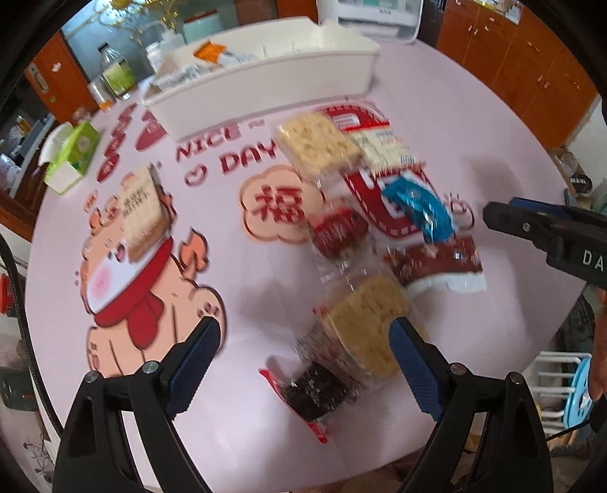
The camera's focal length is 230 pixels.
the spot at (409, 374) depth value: 84 millimeters
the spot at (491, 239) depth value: 196 millimeters
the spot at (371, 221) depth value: 209 millimeters
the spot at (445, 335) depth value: 169 millimeters
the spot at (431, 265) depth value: 168 millimeters
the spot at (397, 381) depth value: 160 millimeters
